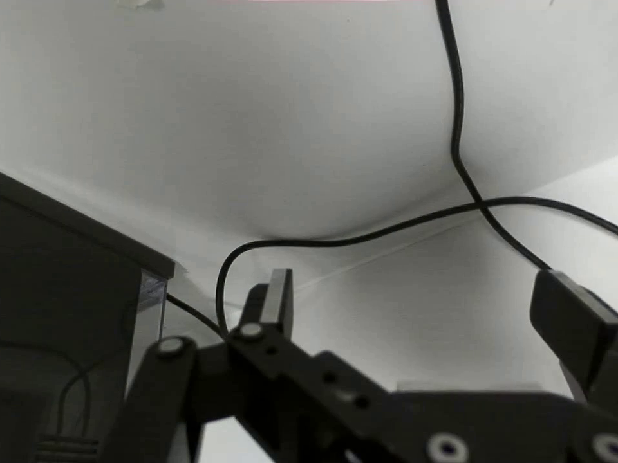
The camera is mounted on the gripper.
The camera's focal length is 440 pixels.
Q: Now find how far the spot at pixel x=352, y=176 is from the spot at pixel x=24, y=274. Give it in centimetres. Just the number.
A: 27.3
Q: Now find how far the spot at pixel x=23, y=211 is from the spot at pixel x=26, y=173. Give it in centimetres. Just the number.
A: 3.1
Q: Now find how far the spot at pixel x=391, y=272 is from the spot at pixel x=352, y=113. Give it in centimetres. Just the number.
A: 21.7
Q: If I'm looking through this camera, how far away is the spot at pixel x=391, y=272, in centimetres? Just the number.
A: 49.3
Q: For this image, determine the depth of the spot at pixel x=24, y=274. Give it in centimetres. Just the number.
A: 34.2
Q: Ranking the spot at pixel x=159, y=135 and the spot at pixel x=352, y=176 by distance from the camera, which comes out farther?
A: spot at pixel x=352, y=176
Q: Camera distance of the spot at pixel x=352, y=113, in centimetres? Just the number.
A: 33.6
